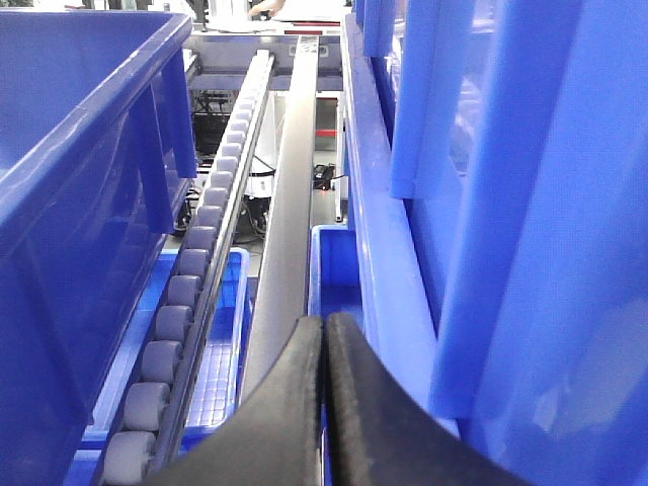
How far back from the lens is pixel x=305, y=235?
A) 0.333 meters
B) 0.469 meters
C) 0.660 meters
B)
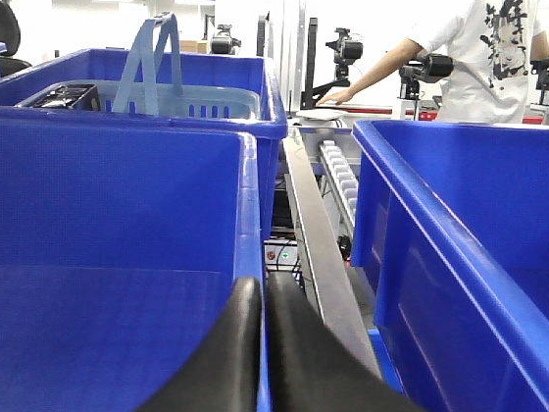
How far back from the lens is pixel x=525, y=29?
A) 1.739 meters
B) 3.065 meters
A)
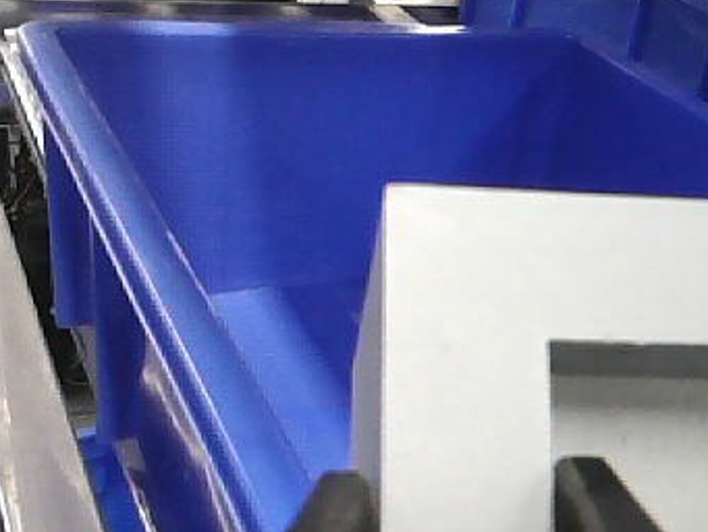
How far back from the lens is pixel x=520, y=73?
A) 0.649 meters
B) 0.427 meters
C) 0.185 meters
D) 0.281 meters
A)
